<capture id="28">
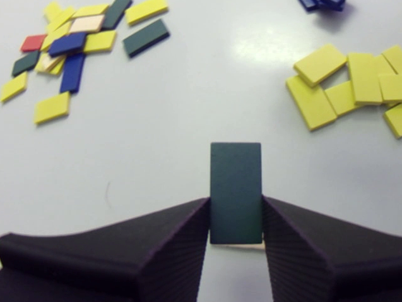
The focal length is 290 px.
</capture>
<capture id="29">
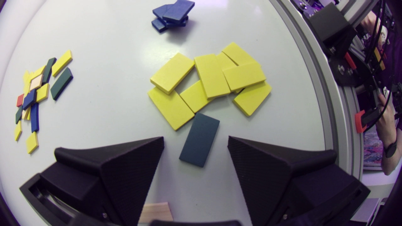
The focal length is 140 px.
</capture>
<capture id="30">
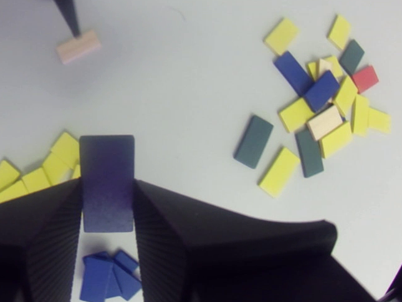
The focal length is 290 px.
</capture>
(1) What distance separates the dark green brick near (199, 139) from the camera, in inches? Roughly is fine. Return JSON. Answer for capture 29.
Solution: {"value_in": 4}
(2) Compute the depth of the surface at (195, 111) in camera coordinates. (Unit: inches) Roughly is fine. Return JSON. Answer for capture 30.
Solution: {"value_in": 10}
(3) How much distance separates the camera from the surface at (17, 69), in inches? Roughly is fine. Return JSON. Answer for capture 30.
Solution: {"value_in": 9}
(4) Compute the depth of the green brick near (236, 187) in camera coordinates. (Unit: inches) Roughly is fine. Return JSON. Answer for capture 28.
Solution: {"value_in": 6}
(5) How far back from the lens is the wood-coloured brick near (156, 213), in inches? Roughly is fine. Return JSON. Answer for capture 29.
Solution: {"value_in": 4}
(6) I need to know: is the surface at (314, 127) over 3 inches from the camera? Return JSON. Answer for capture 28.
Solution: {"value": true}
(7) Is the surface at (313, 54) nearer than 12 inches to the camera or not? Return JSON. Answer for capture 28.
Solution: {"value": true}
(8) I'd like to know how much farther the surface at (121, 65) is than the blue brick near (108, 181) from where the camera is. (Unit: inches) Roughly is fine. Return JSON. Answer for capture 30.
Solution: {"value_in": 4}
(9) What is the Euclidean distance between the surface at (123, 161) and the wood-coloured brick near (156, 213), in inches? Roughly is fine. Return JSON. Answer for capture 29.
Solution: {"value_in": 3}
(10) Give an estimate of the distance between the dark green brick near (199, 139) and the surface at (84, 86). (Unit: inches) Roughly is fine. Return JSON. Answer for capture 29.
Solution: {"value_in": 5}
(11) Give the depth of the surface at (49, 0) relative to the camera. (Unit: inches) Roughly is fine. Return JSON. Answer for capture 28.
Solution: {"value_in": 12}
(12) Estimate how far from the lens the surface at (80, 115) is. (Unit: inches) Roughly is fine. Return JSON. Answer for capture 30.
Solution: {"value_in": 9}
